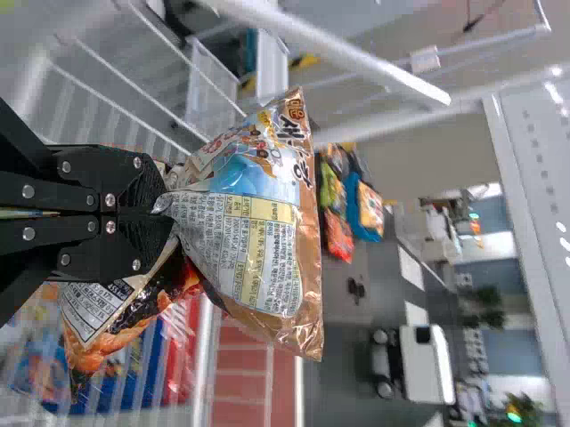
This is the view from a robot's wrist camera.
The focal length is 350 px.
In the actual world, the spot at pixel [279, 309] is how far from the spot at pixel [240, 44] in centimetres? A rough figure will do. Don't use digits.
Two hundred sixty-six centimetres

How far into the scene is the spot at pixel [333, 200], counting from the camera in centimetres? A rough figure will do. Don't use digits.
One hundred twenty-eight centimetres

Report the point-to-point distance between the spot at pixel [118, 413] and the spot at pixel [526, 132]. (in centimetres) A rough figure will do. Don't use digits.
Fifty centimetres

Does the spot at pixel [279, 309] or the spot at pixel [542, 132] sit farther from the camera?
The spot at pixel [542, 132]

